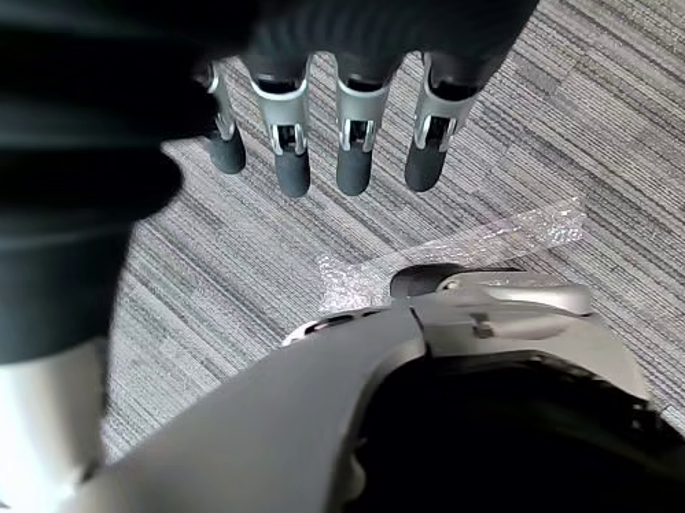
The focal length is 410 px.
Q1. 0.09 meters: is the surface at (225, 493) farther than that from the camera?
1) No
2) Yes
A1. 1)

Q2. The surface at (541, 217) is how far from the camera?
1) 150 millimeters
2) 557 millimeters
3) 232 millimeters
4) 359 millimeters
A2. 2)

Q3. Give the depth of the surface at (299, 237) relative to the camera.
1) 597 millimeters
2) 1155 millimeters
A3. 1)

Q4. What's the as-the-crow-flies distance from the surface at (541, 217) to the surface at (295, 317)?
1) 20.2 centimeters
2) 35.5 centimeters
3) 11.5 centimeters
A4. 2)

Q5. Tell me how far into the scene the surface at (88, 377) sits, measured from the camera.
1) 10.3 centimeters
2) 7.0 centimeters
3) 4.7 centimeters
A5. 2)

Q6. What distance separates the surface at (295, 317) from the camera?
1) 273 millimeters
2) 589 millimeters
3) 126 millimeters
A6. 2)

